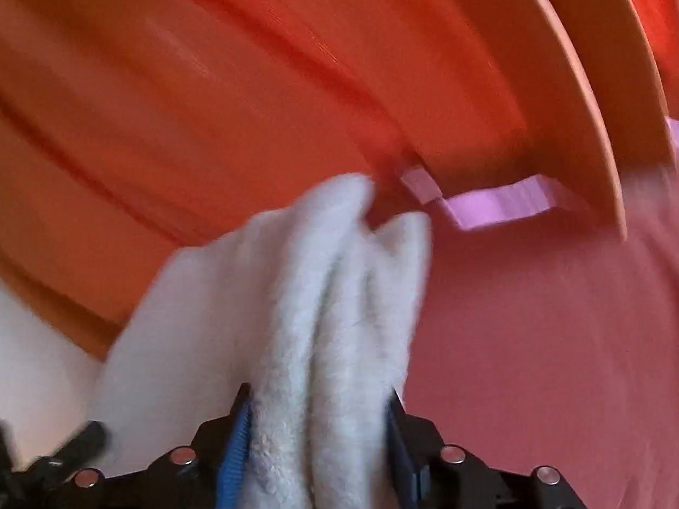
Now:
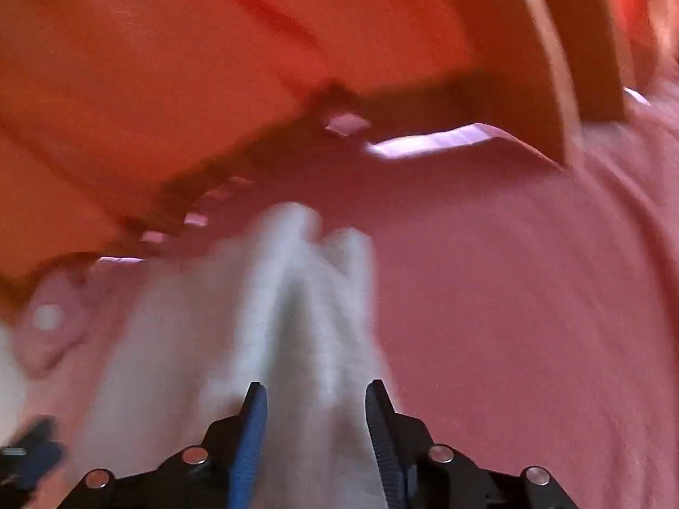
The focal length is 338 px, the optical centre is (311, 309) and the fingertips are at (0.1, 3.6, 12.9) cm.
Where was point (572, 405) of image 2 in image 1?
[593, 442]
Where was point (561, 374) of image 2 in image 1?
[588, 417]
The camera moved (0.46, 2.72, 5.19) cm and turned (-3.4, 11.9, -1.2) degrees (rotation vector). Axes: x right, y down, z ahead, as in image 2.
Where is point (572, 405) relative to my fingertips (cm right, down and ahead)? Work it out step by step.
In image 1: (593, 442)
Lens distortion: too large to triangulate
Depth ≈ 14.2 cm
Right of the camera ≈ 14.7 cm
Down from the camera ≈ 5.4 cm
From the fingertips = (right, down, depth) − fingertips = (14.7, 5.4, 14.2) − (0.1, 3.6, 12.9) = (14.6, 1.8, 1.3) cm
Between the fingers? no
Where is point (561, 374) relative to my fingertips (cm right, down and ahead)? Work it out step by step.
In image 1: (588, 417)
Lens distortion: too large to triangulate
Depth ≈ 15.4 cm
Right of the camera ≈ 14.5 cm
Down from the camera ≈ 3.7 cm
From the fingertips = (right, down, depth) − fingertips = (14.5, 3.7, 15.4) − (0.1, 3.6, 12.9) = (14.4, 0.1, 2.5) cm
Between the fingers? no
